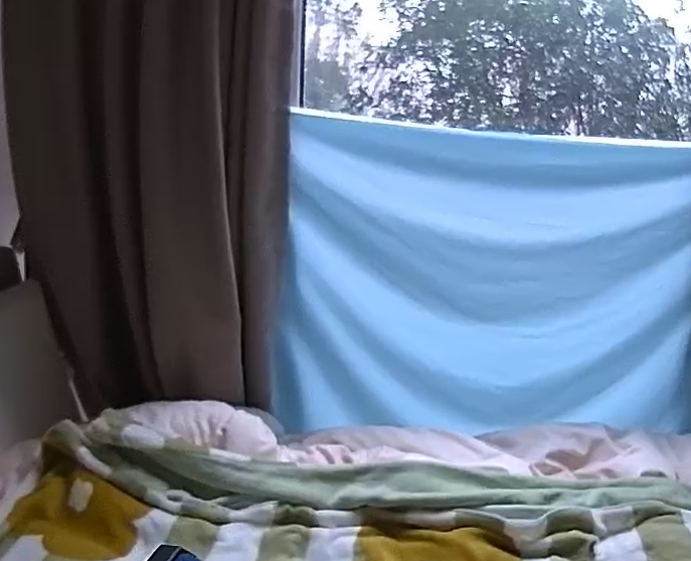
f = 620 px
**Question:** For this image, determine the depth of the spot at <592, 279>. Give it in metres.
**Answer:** 1.199 m

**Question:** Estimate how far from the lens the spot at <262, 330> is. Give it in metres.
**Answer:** 1.230 m

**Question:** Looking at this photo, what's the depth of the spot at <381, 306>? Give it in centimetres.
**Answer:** 129.6 cm

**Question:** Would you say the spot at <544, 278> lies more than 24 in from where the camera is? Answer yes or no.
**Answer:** yes

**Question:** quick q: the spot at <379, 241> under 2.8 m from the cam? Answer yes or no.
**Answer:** yes

